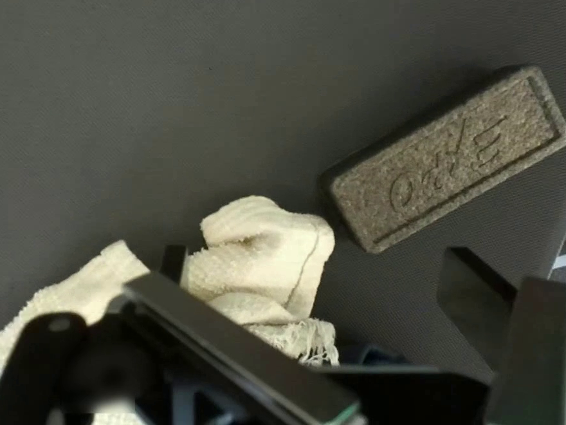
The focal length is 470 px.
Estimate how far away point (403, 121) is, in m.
0.27
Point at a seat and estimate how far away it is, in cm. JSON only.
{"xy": [70, 116], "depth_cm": 25.1}
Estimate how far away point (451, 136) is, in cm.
25.4
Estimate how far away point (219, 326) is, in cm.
9.8
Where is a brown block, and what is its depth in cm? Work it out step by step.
Position in the image: (446, 161)
Edges: (342, 218), (556, 102)
Span in pixels = sqrt((556 - 342)**2 + (218 - 102)**2) = 243 px
Physical span ~ 13.0 cm
Distance from the camera = focal length * physical span / span in pixels = 470 * 13.0 / 243 = 25.1 cm
